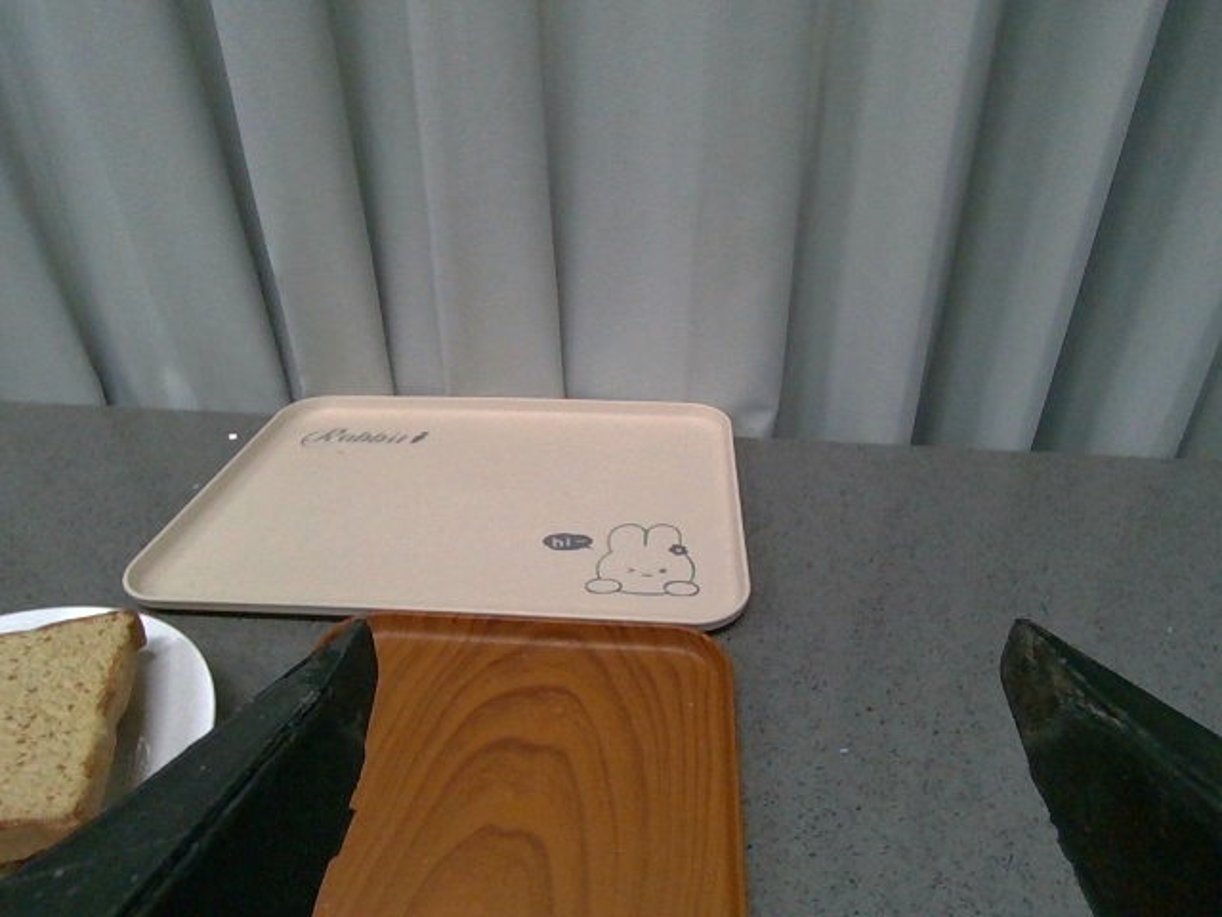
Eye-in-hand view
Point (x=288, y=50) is 0.285 m above the table.
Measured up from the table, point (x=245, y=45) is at 0.288 m.
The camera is 0.302 m above the table.
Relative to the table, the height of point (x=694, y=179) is 0.202 m.
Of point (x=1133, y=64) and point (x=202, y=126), point (x=1133, y=64) is higher.
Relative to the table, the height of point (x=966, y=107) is 0.250 m.
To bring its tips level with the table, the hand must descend 0.231 m.
